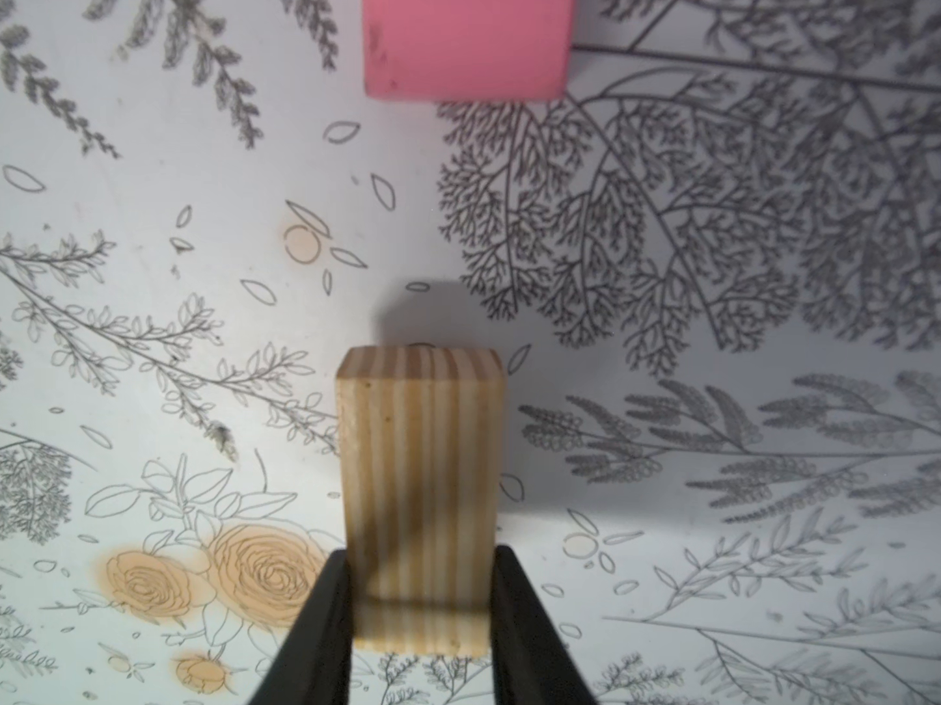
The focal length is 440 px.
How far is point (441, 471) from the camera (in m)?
0.079
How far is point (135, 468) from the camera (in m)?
0.117
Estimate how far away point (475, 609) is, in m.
0.088
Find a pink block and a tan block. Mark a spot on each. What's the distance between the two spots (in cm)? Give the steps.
Pink block: pixel (467, 11), depth ~ 6.0 cm
Tan block: pixel (419, 492), depth ~ 8.1 cm
Offset across the image ~ 7.0 cm
Depth offset = 8.1 - 6.0 = 2.1 cm
Total distance = sqrt(offset across the image**2 + depth offset**2) = sqrt(7.0**2 + 2.1**2) = 7.3 cm
